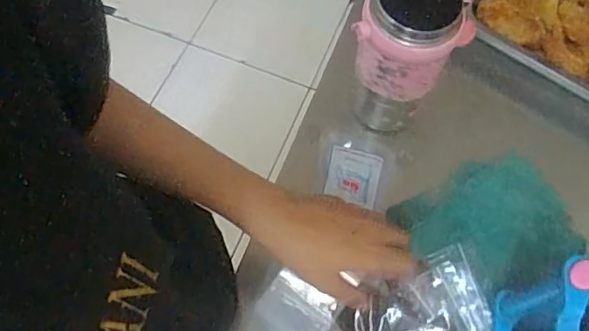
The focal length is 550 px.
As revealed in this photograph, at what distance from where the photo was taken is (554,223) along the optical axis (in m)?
0.588

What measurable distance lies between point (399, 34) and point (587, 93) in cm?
32.2

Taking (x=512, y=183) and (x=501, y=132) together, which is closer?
(x=512, y=183)

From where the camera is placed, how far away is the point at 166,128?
0.444m

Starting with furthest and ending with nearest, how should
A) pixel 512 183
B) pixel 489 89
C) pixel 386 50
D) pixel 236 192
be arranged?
pixel 489 89, pixel 512 183, pixel 386 50, pixel 236 192

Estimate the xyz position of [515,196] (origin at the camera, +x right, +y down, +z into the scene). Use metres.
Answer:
(0.244, 0.031, 0.612)

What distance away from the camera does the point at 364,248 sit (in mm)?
457

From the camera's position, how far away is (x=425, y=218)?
60.2cm

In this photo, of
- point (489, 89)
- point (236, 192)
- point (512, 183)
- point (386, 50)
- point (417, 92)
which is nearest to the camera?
point (236, 192)

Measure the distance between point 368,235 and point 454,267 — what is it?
15.0 centimetres

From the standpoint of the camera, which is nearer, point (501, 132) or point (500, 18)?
point (500, 18)

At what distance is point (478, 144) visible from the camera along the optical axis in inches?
30.84

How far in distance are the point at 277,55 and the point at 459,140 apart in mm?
933

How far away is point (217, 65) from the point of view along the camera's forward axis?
1.761 metres

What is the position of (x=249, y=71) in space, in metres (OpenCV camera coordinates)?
(-0.143, -0.304, 1.729)

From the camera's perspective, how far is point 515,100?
2.366 ft

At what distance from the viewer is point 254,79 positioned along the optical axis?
69.66 inches

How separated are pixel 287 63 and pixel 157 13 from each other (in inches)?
21.28

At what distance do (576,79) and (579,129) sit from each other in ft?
0.224

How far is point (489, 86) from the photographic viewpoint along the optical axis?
2.387ft

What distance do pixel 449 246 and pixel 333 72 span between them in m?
0.254

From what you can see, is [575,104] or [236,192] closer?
[236,192]

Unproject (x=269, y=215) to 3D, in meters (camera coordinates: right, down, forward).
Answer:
(-0.020, 0.038, 0.446)
